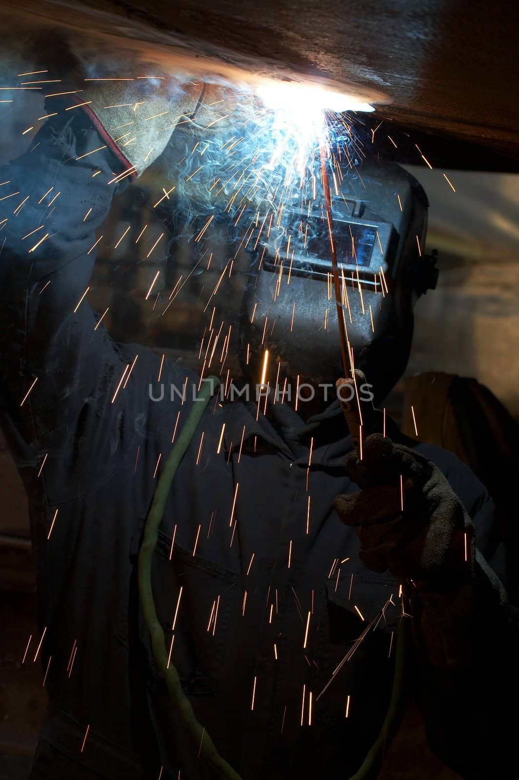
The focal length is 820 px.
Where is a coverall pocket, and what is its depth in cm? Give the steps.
Position in the image: (194, 613)
Opposite edges: (163, 534), (207, 692)
Span in pixels = √((207 − 163)² + (692 − 534)²) = 164 px
Real span ≈ 20.7 cm
Distance = focal length × real span ÷ span in pixels = 820 × 20.7 ÷ 164 = 103.5 cm
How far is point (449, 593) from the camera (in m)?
0.906
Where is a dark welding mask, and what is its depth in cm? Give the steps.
Position in the image: (365, 283)
Opposite edges: (273, 384), (411, 175)
Span in pixels = √((411 − 273)² + (384 − 175)²) = 250 px
Real span ≈ 33.3 cm
Distance = focal length × real span ÷ span in pixels = 820 × 33.3 ÷ 250 = 109.2 cm
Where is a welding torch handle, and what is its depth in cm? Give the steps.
Position in the image: (353, 409)
Opposite edges: (355, 369), (361, 458)
Span in pixels = √((361 − 355)² + (458 − 369)²) = 89 px
Real span ≈ 8.8 cm
Distance = focal length × real span ÷ span in pixels = 820 × 8.8 ÷ 89 = 81.1 cm
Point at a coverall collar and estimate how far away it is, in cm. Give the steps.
Position in the image: (291, 432)
Opposite edges: (226, 421), (350, 443)
Span in pixels = √((350 − 226)² + (443 − 421)²) = 126 px
Real span ≈ 17.0 cm
Distance = focal length × real span ÷ span in pixels = 820 × 17.0 ÷ 126 = 110.6 cm
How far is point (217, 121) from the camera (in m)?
1.128
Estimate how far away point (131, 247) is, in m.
1.480
